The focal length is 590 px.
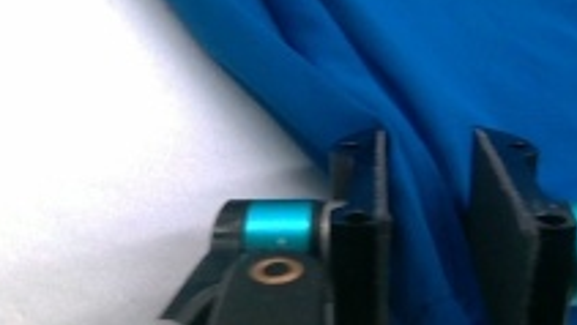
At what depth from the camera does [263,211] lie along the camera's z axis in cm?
8.7

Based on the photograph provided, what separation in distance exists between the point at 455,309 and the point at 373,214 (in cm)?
3.5

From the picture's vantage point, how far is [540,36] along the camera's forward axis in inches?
6.73

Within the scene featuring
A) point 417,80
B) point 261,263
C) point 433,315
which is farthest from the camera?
point 417,80

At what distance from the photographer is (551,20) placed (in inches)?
6.86

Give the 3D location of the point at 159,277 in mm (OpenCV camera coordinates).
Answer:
(-28, 25, 135)

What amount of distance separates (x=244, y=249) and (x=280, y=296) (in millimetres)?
18

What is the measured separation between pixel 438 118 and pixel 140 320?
0.08 meters

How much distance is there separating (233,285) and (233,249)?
13 millimetres

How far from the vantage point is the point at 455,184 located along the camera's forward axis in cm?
13.1

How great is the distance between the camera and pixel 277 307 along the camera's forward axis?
0.219 ft

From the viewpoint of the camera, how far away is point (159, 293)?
13.3 cm

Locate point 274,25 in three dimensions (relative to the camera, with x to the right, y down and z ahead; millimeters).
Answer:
(-3, -35, 153)

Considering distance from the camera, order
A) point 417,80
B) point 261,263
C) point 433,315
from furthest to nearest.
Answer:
point 417,80
point 433,315
point 261,263

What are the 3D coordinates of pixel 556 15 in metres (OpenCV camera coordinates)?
(0.083, -0.046, 0.175)

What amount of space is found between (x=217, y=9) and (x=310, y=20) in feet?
0.08

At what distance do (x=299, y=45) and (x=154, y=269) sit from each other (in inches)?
2.49

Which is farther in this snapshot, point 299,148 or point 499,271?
point 299,148

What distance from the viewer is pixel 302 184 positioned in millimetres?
139

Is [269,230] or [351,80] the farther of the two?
[351,80]

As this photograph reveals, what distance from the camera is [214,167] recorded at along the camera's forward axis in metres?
0.15

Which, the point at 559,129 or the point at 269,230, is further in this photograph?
the point at 559,129

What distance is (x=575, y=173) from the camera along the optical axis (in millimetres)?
154
